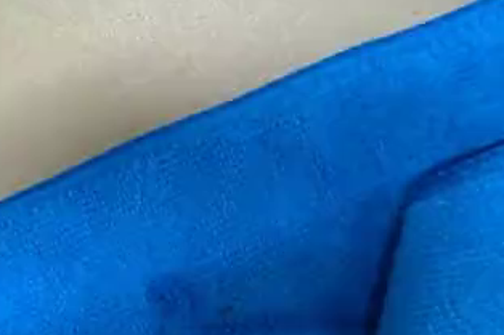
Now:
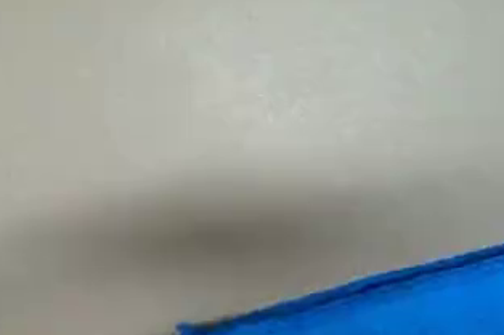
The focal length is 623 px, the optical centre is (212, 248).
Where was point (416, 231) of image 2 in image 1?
out of view
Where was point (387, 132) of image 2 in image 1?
out of view
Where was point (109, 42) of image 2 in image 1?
out of view
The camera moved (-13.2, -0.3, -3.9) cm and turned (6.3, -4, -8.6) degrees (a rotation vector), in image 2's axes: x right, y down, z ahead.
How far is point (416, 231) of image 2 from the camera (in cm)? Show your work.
In image 1: out of view, so can't triangulate
Depth by eye ≈ 20.9 cm
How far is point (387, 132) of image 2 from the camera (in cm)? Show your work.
In image 1: out of view, so can't triangulate
Depth by eye ≈ 20.5 cm
